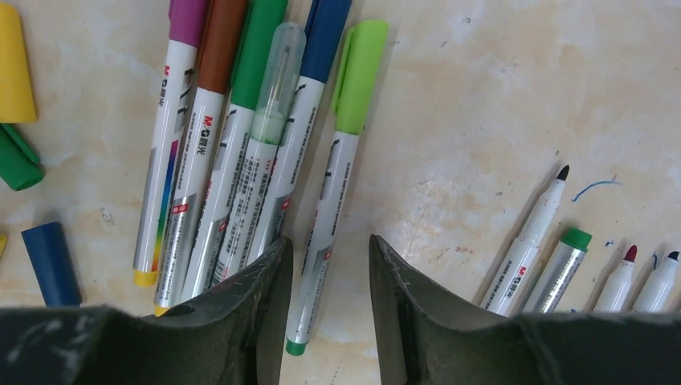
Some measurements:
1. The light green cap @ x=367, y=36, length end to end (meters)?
0.041
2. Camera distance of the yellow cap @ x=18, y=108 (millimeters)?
130
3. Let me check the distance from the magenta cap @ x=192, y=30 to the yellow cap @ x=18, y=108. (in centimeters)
7.4
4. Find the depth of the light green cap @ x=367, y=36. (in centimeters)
12.5
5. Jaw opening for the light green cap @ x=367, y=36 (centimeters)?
1.4
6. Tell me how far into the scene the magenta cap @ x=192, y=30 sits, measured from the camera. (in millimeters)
125
